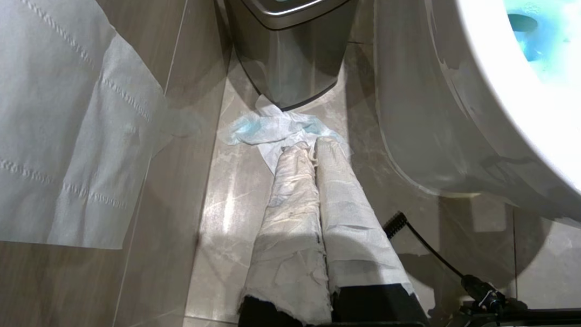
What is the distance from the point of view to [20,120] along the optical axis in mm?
117

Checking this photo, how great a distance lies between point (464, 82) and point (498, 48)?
0.043 metres

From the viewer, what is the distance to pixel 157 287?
0.483 m

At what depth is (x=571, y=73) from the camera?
48.7 centimetres

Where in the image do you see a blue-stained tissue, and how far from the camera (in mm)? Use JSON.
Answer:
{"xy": [278, 129], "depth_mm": 719}

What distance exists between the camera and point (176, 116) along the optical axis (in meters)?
0.502

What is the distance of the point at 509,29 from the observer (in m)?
0.321

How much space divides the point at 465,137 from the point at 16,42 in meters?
0.441

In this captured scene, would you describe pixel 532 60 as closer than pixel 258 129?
Yes

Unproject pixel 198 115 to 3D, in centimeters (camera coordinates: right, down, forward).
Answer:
(-17.1, -8.7, 60.3)

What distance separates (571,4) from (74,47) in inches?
24.75

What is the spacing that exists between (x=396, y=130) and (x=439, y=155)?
0.116 meters

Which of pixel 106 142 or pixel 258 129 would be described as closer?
pixel 106 142

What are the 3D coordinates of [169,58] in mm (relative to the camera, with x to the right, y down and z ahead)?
(-169, -145, 453)

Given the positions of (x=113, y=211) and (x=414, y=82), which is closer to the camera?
(x=113, y=211)

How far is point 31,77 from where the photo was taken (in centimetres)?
11.9

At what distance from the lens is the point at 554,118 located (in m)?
0.294

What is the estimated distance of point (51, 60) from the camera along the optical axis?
5.02 inches
